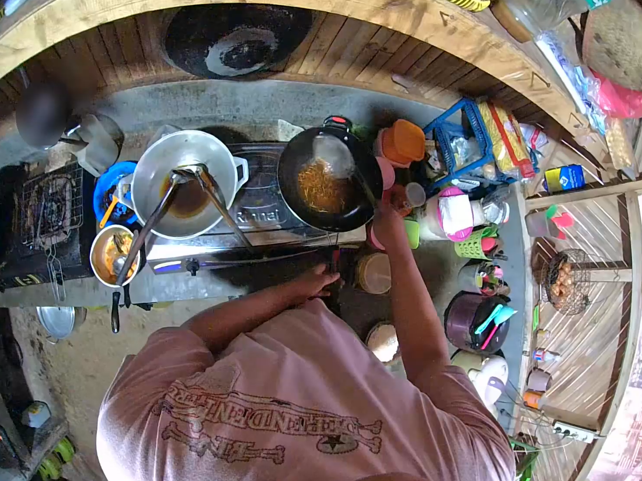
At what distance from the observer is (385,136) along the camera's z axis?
0.92 m

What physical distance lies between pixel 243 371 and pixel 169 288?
67.5 centimetres

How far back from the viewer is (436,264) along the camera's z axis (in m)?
1.12

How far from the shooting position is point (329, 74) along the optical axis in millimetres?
667

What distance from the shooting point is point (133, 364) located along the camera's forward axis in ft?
0.76

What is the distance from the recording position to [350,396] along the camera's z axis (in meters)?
0.25

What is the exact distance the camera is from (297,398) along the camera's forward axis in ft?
0.76

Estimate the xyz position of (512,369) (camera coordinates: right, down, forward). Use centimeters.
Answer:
(93.2, 62.1, 93.8)

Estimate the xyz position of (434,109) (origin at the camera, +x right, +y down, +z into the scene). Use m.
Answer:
(0.420, -0.498, 0.850)

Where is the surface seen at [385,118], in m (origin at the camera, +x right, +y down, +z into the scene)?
(0.241, -0.467, 0.922)

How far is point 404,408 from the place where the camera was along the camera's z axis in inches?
9.81

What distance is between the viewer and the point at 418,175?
109.2cm

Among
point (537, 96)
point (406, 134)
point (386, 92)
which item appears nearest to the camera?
point (537, 96)

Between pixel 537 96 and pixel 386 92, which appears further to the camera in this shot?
pixel 386 92

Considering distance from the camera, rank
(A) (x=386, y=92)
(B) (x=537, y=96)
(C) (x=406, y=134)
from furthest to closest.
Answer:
(C) (x=406, y=134) > (A) (x=386, y=92) > (B) (x=537, y=96)

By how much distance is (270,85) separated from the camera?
690 mm

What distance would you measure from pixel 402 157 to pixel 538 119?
2.573 feet

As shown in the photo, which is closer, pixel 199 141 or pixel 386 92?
pixel 199 141

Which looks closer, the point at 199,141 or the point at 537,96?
the point at 537,96

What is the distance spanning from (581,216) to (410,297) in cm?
96.7

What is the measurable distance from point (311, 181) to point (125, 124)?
0.70 metres

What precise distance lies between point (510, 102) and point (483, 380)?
1080mm

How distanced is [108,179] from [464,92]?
1.27 m
